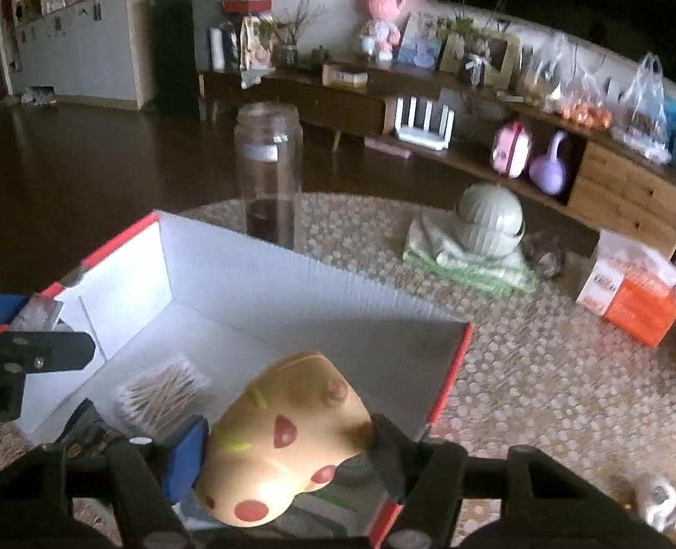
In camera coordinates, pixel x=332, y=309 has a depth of thirty-one centimetres.
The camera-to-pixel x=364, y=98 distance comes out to one hundred seventy-four centimetres.
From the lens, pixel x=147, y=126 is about two hundred thirty-eight centimetres away.
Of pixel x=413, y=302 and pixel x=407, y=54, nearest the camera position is pixel x=413, y=302.
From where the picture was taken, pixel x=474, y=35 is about one hundred fifty-four centimetres away.
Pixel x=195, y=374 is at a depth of thirty-one centimetres.
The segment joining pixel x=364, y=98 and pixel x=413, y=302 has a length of one hundred sixty-eight centimetres.
